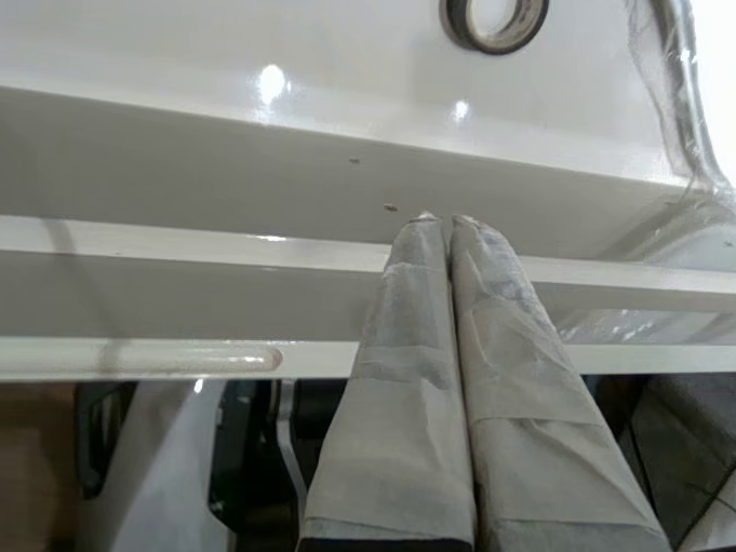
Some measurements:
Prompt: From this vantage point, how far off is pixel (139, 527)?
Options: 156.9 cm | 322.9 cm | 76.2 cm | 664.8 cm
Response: 76.2 cm

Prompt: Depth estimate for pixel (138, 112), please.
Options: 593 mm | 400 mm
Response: 400 mm

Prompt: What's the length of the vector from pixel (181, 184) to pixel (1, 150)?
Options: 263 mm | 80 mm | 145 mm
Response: 80 mm

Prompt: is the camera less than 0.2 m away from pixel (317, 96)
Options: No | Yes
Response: No

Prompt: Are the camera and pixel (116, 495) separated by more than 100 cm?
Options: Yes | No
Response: No

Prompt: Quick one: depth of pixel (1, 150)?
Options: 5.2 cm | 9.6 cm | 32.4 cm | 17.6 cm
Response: 32.4 cm

